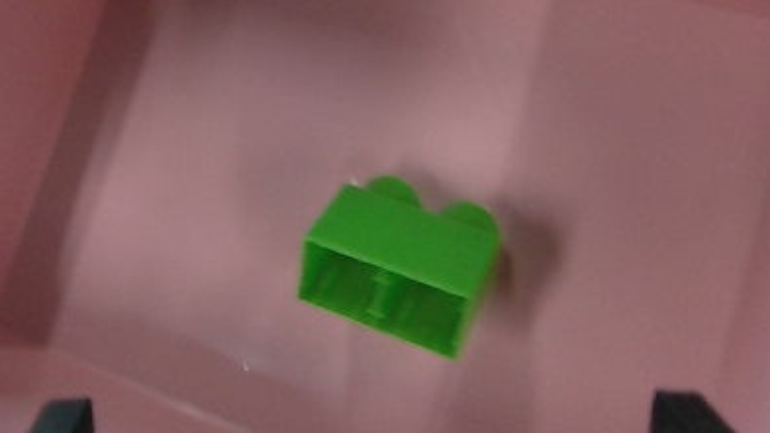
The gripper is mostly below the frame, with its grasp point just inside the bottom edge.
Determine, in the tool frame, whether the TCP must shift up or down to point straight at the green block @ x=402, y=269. Down.
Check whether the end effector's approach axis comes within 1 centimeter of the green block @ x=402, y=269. No.
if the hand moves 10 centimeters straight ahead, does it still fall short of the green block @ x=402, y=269 Yes.
